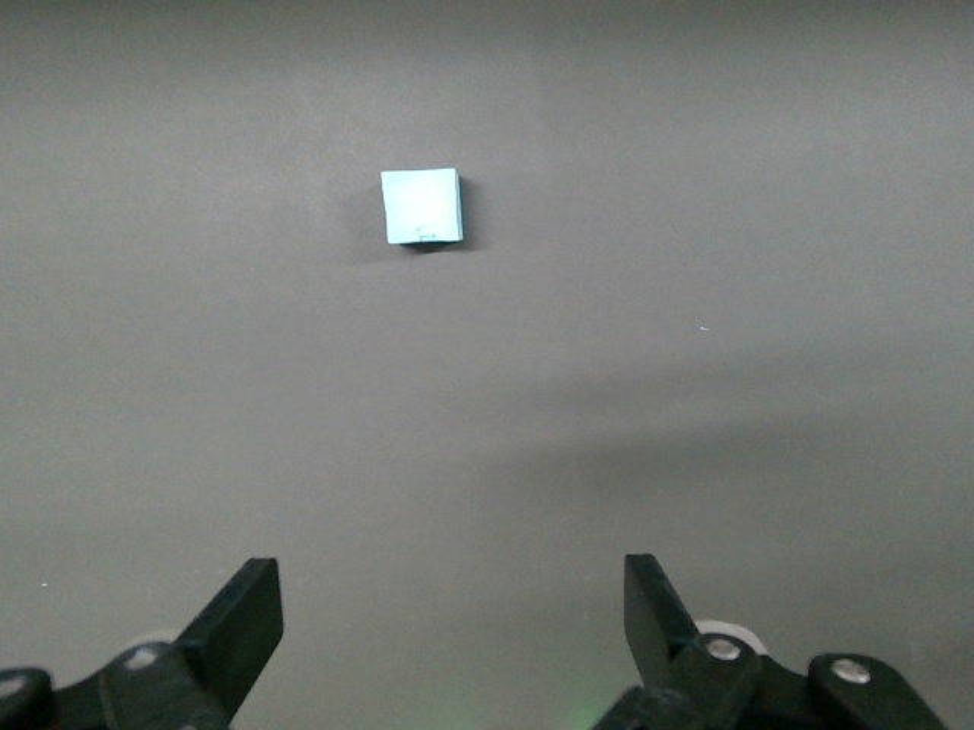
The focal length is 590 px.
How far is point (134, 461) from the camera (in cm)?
58.5
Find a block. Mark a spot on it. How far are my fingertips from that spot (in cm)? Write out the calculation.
Where the fingertips would meet: pixel (454, 594), depth ≈ 16.4 cm
Block: pixel (420, 198), depth ≈ 48.6 cm
Ahead = object depth − fingertip depth = 48.6 − 16.4 = 32.2 cm
Right of the fingertips ≈ -4.8 cm
Down from the fingertips ≈ -20.5 cm
Straight-line distance = √(ahead² + right² + down²) = √(32.2² + (-4.8)² + (-20.5)²) = 38.5 cm
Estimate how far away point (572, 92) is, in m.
0.52
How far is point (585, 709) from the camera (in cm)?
65.0
